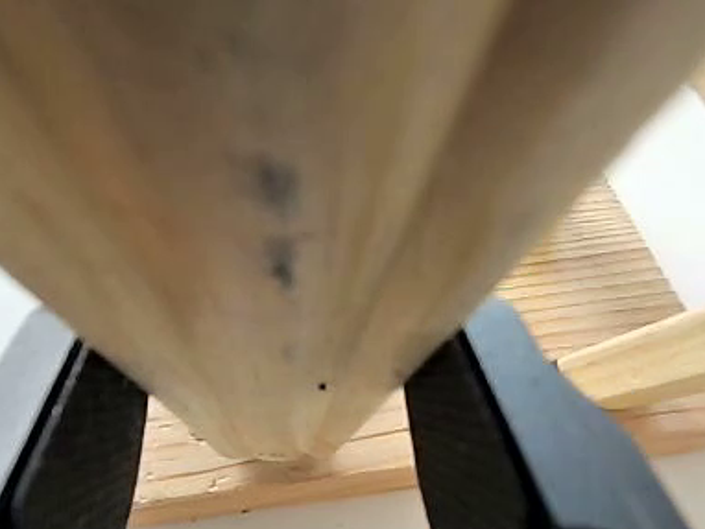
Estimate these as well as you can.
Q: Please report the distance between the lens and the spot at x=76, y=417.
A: approximately 63 mm
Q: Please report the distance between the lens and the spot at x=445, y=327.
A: approximately 69 mm
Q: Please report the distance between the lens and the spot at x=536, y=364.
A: approximately 71 mm
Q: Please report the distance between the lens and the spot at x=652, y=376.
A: approximately 172 mm
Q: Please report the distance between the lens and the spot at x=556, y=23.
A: approximately 38 mm
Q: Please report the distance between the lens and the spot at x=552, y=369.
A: approximately 70 mm
